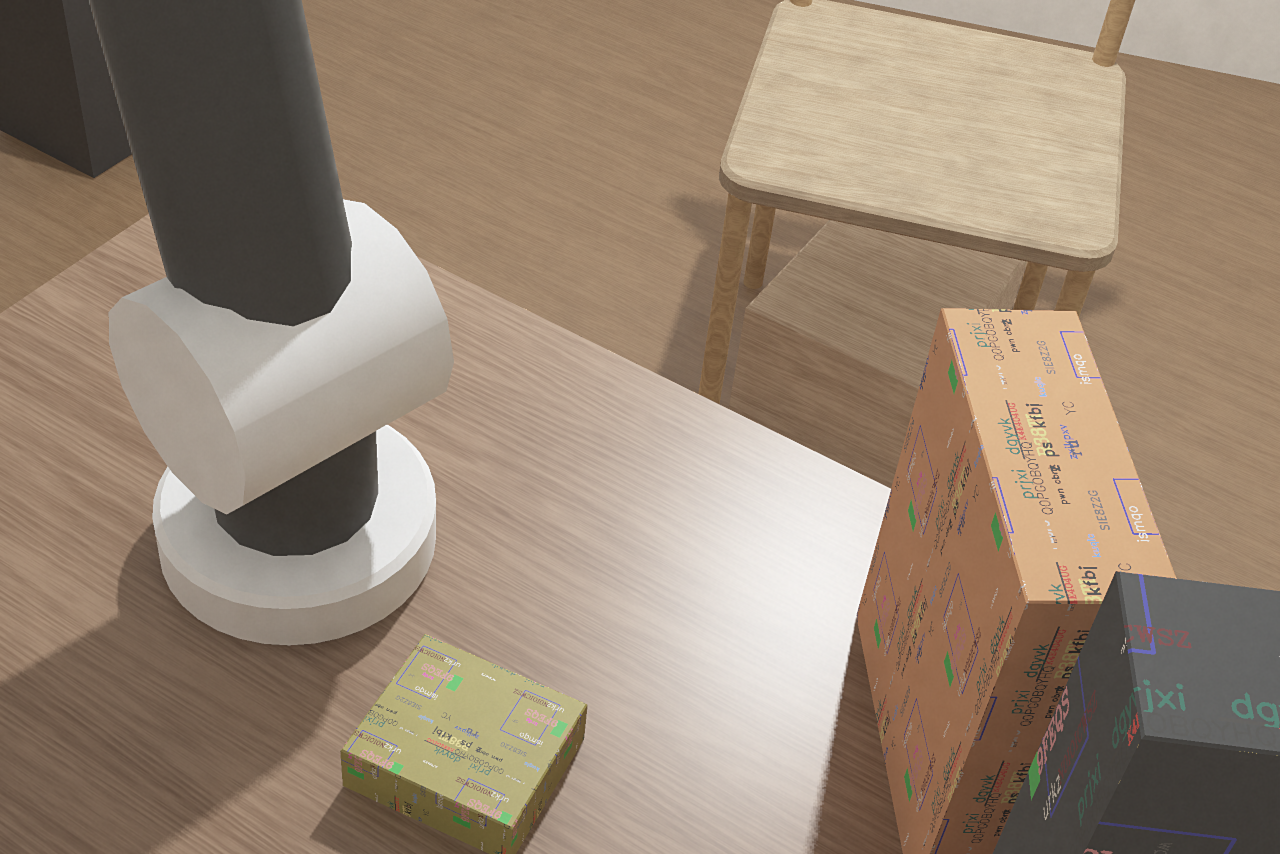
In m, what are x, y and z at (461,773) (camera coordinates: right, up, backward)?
(-0.077, -0.149, -0.720)

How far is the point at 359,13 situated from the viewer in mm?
2851

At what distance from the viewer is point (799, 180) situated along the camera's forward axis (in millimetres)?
1834

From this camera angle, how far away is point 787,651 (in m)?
0.82

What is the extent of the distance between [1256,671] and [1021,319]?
281mm

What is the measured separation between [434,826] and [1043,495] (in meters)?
0.30

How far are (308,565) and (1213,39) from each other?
252.7 centimetres

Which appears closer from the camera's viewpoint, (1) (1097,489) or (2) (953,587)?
(1) (1097,489)

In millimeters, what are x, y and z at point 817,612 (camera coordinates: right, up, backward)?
(89, -93, -838)

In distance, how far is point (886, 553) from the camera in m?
0.78

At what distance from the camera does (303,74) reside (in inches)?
26.20

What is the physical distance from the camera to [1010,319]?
0.69m

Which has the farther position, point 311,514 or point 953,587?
point 311,514

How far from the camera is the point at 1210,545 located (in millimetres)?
2132

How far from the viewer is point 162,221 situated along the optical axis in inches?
26.88

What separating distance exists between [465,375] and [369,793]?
27.7cm

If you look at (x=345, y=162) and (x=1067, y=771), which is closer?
(x=1067, y=771)
